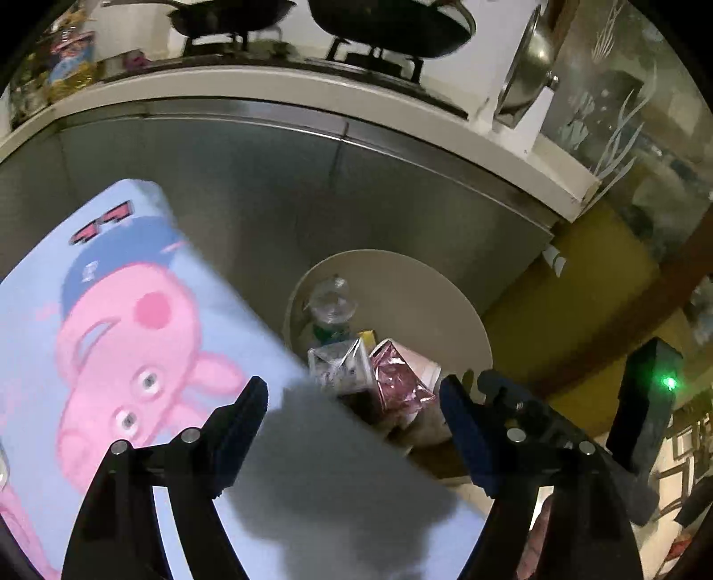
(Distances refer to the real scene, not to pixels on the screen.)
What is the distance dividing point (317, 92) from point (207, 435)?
378 millimetres

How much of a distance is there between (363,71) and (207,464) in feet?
1.862

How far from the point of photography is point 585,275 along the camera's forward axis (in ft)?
0.974

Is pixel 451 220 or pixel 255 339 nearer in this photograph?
pixel 255 339

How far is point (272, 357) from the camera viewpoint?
174mm

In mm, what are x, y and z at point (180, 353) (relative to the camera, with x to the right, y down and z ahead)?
(-116, 31, 156)

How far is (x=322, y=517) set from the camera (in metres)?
0.126

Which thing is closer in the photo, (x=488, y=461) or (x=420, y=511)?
(x=488, y=461)

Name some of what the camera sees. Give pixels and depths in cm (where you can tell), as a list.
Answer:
- paper cup [423, 365]
- pink foil wrapper [397, 379]
- clear plastic bottle [332, 304]
- silver wrapper [342, 361]
- cream trash bin [402, 268]: 33.5 cm

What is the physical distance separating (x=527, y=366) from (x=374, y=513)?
0.378 meters

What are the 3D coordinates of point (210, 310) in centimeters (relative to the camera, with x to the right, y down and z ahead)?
(-10.2, 0.3, 17.8)

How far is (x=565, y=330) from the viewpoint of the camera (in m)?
0.320

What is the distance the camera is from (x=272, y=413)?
155mm

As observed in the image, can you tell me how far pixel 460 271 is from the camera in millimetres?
469

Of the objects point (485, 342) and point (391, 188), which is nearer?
point (485, 342)

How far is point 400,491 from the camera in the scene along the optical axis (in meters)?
0.145

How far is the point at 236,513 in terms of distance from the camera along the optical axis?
0.114 metres

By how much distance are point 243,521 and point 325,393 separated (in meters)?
0.101
